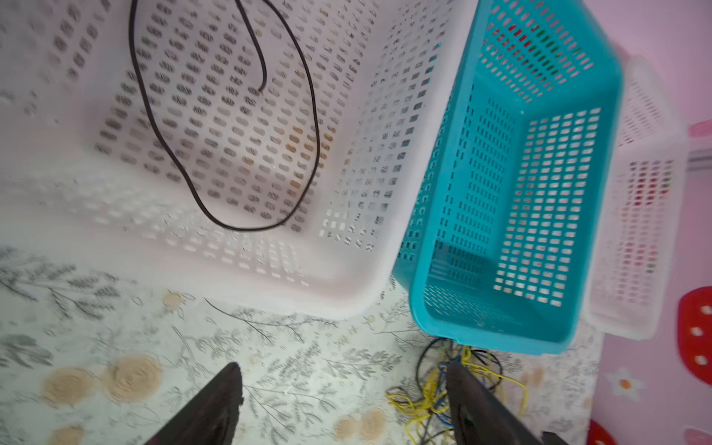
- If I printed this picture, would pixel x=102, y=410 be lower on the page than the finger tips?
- Yes
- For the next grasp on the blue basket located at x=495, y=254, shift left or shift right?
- Right
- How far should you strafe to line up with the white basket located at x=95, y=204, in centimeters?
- Left by 13.7 cm
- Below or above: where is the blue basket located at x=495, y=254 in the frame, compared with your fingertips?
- Above
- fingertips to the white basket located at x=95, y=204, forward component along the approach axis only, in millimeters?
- Approximately 70 mm
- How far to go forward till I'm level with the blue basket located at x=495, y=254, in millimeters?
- Approximately 258 mm
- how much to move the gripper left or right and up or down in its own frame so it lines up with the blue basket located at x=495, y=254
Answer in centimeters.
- Right by 23.1 cm, then down by 10.7 cm
